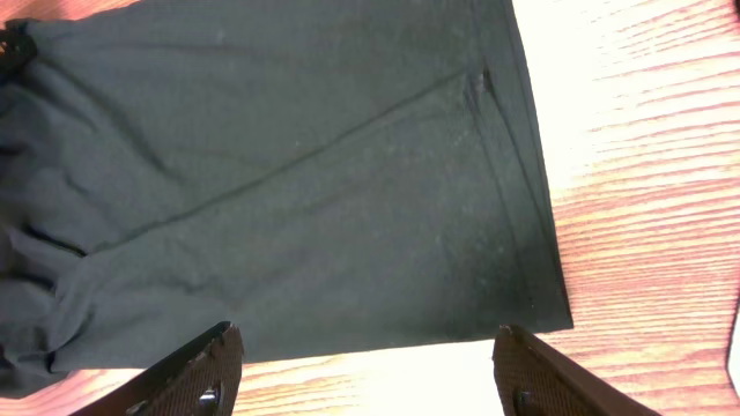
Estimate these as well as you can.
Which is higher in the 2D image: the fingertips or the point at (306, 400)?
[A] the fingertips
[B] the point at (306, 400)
[A] the fingertips

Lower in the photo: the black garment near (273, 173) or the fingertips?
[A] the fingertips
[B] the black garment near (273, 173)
[A] the fingertips

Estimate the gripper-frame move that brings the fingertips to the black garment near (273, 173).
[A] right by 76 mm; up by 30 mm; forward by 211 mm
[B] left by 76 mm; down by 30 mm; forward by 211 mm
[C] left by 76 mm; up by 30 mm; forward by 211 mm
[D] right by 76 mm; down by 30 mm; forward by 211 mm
[B] left by 76 mm; down by 30 mm; forward by 211 mm

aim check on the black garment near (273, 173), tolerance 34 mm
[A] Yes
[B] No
[B] No

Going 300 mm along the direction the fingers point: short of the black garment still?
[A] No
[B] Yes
[A] No

